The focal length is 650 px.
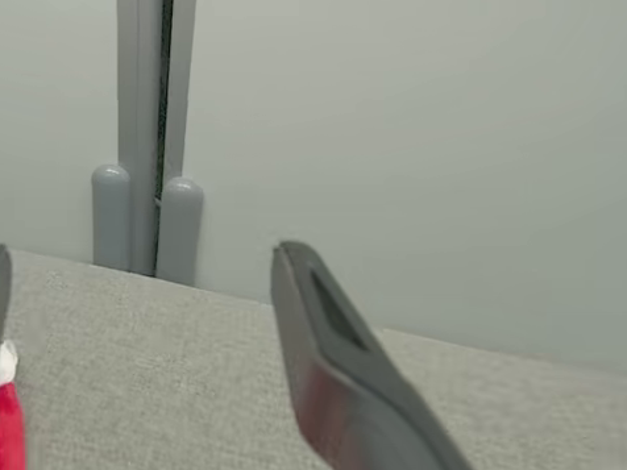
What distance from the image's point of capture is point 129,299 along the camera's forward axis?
0.291m

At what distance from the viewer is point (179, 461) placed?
21.4 centimetres

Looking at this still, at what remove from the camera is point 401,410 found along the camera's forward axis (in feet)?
0.264

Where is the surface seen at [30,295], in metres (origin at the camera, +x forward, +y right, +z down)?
(0.279, -0.128, 0.029)

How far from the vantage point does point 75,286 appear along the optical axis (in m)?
0.294

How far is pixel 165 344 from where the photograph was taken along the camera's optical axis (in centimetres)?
26.7

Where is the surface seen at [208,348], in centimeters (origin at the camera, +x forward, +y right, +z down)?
(26.9, -4.2, 4.7)

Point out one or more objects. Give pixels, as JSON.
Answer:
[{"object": "grey post", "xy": [149, 73]}]

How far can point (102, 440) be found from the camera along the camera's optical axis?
0.702 ft

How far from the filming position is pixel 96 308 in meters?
0.280

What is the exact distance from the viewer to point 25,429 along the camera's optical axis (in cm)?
20.9
